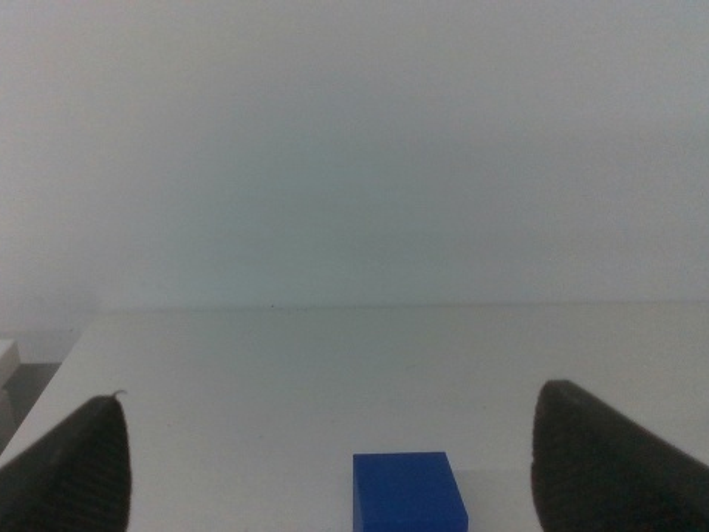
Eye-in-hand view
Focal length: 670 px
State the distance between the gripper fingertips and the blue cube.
0.231 m
